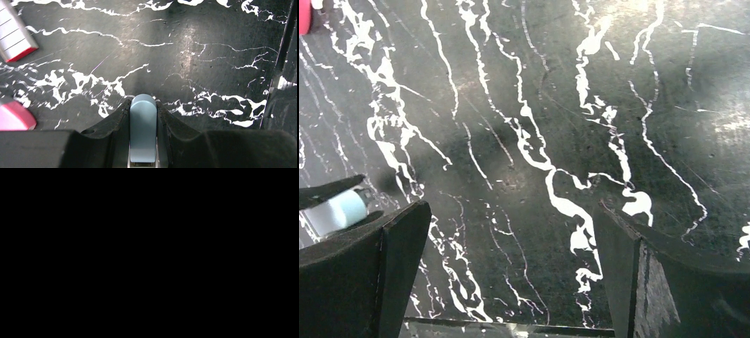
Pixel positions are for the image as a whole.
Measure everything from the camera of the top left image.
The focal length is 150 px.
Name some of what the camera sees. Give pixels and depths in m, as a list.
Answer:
- light teal-blue plastic stapler (142, 126): 0.118 m

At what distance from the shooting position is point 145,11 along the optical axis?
0.177 m

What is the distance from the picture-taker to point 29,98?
0.651 ft

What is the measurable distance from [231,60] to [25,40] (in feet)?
0.815

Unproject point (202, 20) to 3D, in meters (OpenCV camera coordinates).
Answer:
(0.067, -0.076, 0.177)

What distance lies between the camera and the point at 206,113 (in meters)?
0.197

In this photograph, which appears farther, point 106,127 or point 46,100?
point 46,100

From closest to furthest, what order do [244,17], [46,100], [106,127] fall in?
1. [106,127]
2. [244,17]
3. [46,100]

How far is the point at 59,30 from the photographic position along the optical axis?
7.18 inches

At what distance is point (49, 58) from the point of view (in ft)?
0.618

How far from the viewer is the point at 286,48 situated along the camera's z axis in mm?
182

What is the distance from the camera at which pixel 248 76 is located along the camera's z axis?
188 millimetres

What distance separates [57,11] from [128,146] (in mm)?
174

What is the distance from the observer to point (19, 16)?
18.0 centimetres

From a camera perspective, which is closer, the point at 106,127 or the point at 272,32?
the point at 106,127

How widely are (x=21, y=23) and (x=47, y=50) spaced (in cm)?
4.1

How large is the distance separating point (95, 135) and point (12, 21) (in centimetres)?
19.7

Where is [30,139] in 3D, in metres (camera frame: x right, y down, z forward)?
(-0.025, 0.012, 0.032)
